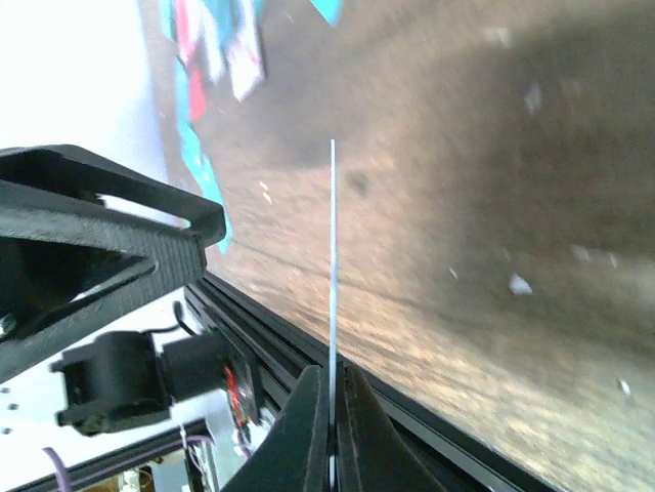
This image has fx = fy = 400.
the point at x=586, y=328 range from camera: 9.3 centimeters
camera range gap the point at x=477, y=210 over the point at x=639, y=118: 3.8 centimeters
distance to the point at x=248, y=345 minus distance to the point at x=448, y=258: 24.0 centimeters
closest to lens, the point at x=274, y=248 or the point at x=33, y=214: the point at x=33, y=214
